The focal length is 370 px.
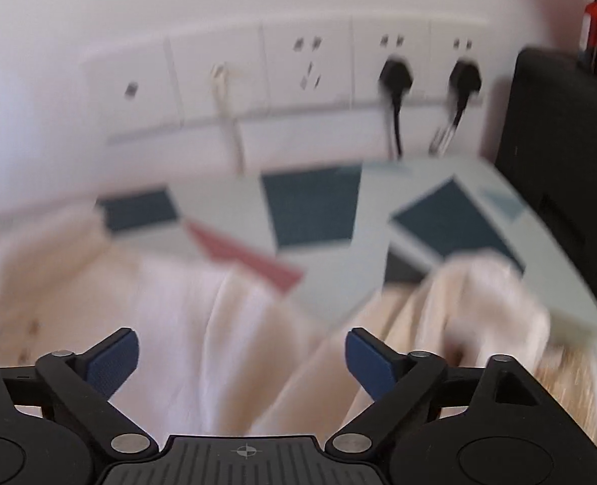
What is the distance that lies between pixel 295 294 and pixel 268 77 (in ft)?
0.670

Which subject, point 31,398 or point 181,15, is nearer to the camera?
point 31,398

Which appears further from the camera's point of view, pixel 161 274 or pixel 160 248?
pixel 160 248

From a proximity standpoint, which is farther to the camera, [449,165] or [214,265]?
[449,165]

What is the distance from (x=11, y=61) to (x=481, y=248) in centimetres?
47.5

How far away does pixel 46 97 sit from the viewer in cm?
29.6

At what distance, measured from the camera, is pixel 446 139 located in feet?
1.321

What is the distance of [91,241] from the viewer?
0.267m

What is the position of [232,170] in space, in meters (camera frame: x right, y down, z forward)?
(-0.069, -0.077, 0.391)

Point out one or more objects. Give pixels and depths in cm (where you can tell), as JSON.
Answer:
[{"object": "cream garment", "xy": [209, 325], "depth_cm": 23.7}, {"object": "black box", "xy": [583, 174]}]

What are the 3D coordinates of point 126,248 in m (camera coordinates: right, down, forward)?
(-0.149, 0.006, 0.303)

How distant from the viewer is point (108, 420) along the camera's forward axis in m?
0.058

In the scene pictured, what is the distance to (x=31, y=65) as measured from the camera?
0.890ft

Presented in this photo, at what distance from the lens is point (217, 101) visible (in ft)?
1.111

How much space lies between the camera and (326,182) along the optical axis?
37.1cm

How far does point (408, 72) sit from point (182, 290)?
292 mm

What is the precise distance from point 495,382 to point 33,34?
0.414 metres

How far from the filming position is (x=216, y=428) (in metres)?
0.187
